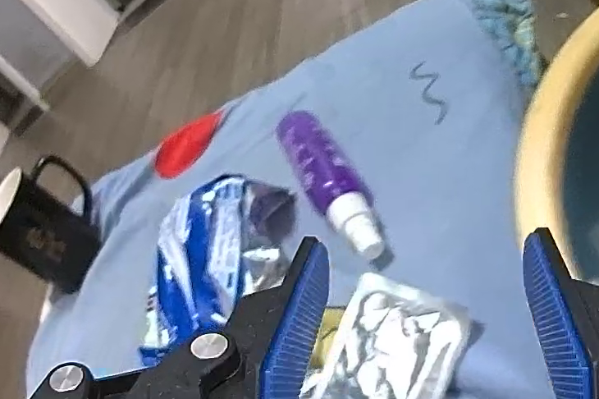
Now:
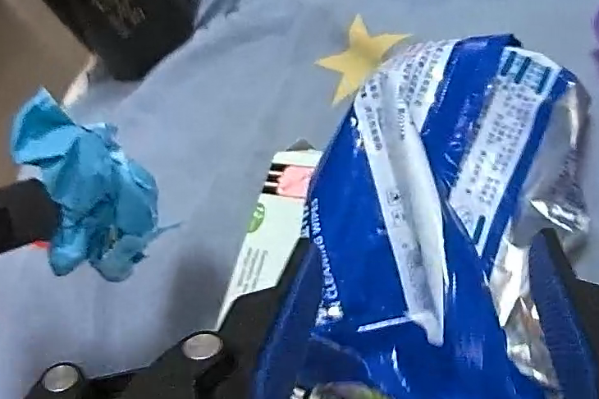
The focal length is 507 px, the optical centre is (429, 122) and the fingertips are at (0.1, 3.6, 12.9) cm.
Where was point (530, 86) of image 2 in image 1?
[233, 197]
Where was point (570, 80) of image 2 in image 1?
[248, 184]
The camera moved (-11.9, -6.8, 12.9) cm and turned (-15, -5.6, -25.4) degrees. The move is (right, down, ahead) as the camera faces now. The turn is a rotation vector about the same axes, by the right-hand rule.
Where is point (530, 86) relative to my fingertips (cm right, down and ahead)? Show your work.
Same point in image 1: (233, 197)
Lens distortion: too large to triangulate
Depth ≈ 17.0 cm
Right of the camera = (x - centre x) × depth / focal length = (530 - 429) × 17.0 / 507 = 3.4 cm
Down from the camera = (y - centre y) × depth / focal length = (86 - 122) × 17.0 / 507 = -1.2 cm
Offset = (right, down, depth) - fingertips = (3.4, -1.2, 17.0) - (0.1, 3.6, 12.9) = (3.3, -4.8, 4.1) cm
Would the fingertips close on that exact spot? no
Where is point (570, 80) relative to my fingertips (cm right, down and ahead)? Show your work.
Same point in image 1: (248, 184)
Lens distortion: too large to triangulate
Depth ≈ 16.7 cm
Right of the camera ≈ 4.8 cm
Down from the camera ≈ -1.4 cm
Offset = (right, down, depth) - fingertips = (4.8, -1.4, 16.7) - (0.1, 3.6, 12.9) = (4.7, -5.0, 3.8) cm
Would the fingertips close on that exact spot? no
